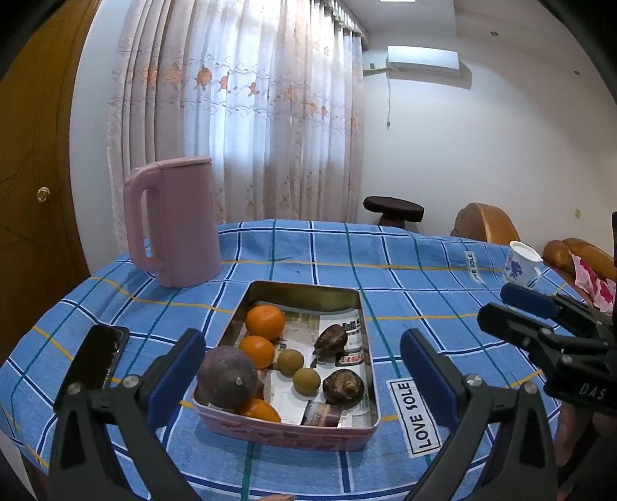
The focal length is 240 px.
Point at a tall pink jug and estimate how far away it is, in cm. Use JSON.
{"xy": [185, 251], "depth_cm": 35.3}
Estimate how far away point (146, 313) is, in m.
0.291
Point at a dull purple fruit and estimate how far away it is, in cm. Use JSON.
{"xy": [228, 380], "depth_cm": 14.2}
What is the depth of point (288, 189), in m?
1.459
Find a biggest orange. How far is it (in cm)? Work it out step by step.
Position in the image: (264, 320)
Edge pixels: (246, 316), (284, 325)
Size in the image = sqrt((284 - 246)^2 + (325 - 316)^2) = 39 px
Actual size: about 4.6 cm
Depth = focal length * actual size / size in the image = 240 * 4.6 / 39 = 28.3 cm
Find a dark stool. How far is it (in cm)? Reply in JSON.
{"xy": [397, 211], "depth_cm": 197.5}
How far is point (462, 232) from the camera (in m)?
1.631
